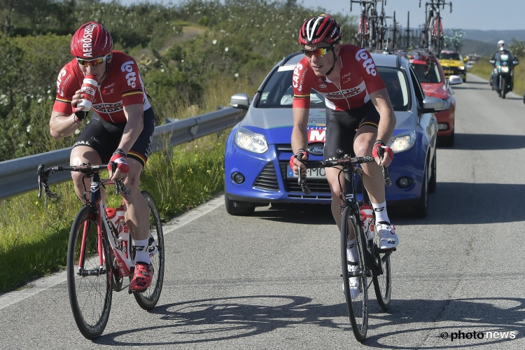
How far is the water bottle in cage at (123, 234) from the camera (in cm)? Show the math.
Endpoints: (121, 205), (125, 257)
True size: about 33.8 cm
Apparent size = sqrt((125 - 121)^2 + (257 - 205)^2) = 52 px
Focal length: about 1510 px
Depth = focal length * true size / apparent size = 1510 * 33.8 / 52 = 981.5 cm
